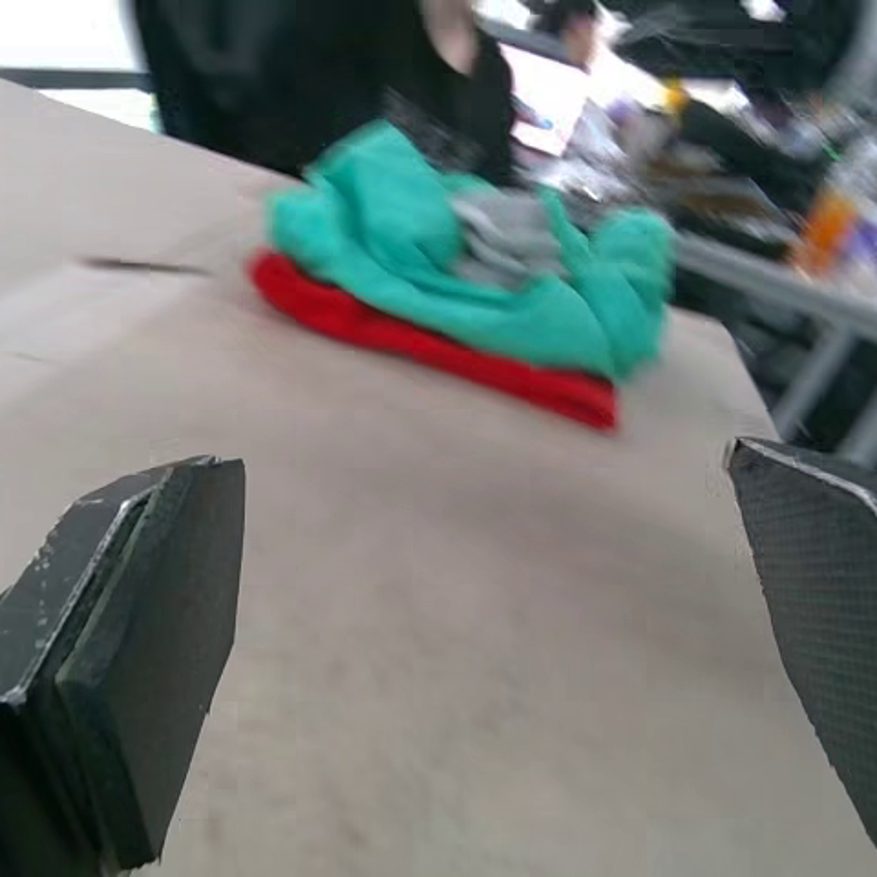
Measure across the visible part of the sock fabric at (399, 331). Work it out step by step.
Actual size ≈ 20.4 cm
Edges: (251, 274), (615, 415)
Apparent size = √((615 - 251)² + (415 - 274)²) = 390 px
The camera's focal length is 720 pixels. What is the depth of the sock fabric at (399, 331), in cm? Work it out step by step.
Depth = focal length · actual size / apparent size = 720 · 20.4 / 390 = 37.7 cm
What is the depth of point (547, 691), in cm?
20.9
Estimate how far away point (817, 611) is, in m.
0.08
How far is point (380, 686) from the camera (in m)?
0.20
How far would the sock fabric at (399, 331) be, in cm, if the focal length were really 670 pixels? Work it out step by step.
Depth = focal length · actual size / apparent size = 670 · 20.4 / 390 = 35.0 cm
